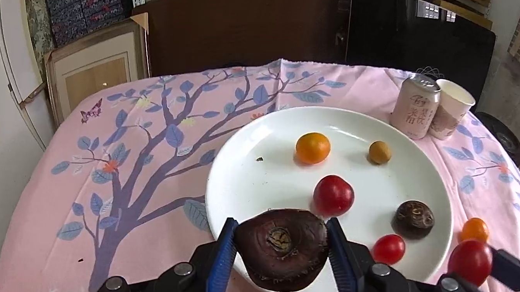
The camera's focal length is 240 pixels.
Could you tell me the width of the orange kumquat at pixel 313,148? Measure in centimetres. Return JSON. -> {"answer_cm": 4.0}
As seen in the photo, which lies farther from the camera: the smaller dark chestnut at pixel 414,219 or the small tan longan at pixel 380,152? Return JSON. -> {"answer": "small tan longan"}
How far is the pink drink can at pixel 415,108 from where the picture was taken? Measure in centimetres. Return JSON. -> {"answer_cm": 29.8}
Checking: how far is the pink cloth at pixel 129,181 from my camera right now? Measure in centimetres. Return JSON. -> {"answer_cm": 25.7}
What is the depth value of the smooth red fruit at pixel 332,195? Measure in centimetres. Return JSON. -> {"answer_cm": 21.3}
What's the distance to the red cherry tomato at pixel 388,248 from the camera position? Measure in centimetres. Return JSON. -> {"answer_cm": 17.7}
